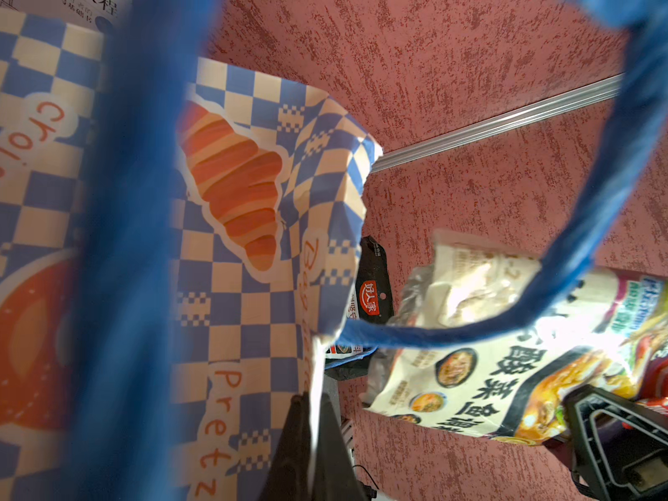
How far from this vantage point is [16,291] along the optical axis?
0.314 feet

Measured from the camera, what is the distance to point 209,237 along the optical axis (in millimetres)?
139

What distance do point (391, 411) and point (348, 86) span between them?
61.6 centimetres

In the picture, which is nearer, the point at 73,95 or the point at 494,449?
the point at 73,95

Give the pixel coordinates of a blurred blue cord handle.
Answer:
[131, 269]

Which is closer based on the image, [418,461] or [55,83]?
[55,83]

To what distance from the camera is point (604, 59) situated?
0.660 m

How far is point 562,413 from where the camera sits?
0.201 metres

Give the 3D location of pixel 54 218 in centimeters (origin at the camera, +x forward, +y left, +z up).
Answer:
(10.6, 11.5, 1.2)

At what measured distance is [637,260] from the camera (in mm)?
691

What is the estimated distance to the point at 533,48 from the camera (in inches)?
23.47

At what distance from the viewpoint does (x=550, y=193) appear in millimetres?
769

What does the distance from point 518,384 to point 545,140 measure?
2.698 ft

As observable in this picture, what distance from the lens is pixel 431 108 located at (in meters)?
0.733

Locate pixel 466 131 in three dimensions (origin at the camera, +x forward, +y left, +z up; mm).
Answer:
(835, -375, 318)

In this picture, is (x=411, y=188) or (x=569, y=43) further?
(x=411, y=188)

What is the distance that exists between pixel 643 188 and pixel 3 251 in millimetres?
1038

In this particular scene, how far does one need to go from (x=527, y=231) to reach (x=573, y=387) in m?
0.689
